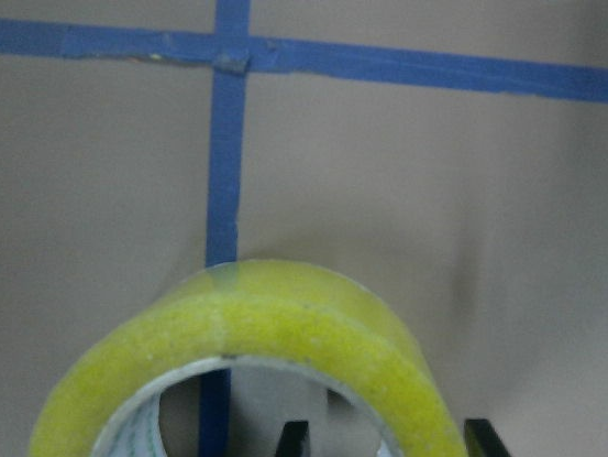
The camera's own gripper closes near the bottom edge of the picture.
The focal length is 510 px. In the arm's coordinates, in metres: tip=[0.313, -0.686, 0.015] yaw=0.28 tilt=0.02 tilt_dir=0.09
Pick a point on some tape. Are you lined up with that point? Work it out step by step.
Tape: at (296, 318)
Spot straight below the gripper: (386, 450)
Gap right in the picture ≈ -0.024 m
Gap up in the picture ≈ 0.051 m
Picture right, in the arm's axes = (cos(yaw), sin(yaw)) = (cos(0.28), sin(0.28)) = (0.961, 0.276)
Picture up, in the arm's axes = (-sin(yaw), cos(yaw)) = (-0.276, 0.961)
Move = gap right × picture right + gap up × picture up = -0.024 × (0.961, 0.276) + 0.051 × (-0.276, 0.961) = (-0.037, 0.042) m
Target = tip + move = (0.313, -0.686) + (-0.037, 0.042) = (0.276, -0.644) m
Length of the move = √((-0.037)² + 0.042²) = 0.056 m
Lined up (within 0.02 m)? 0.056 ≥ 0.02, so no
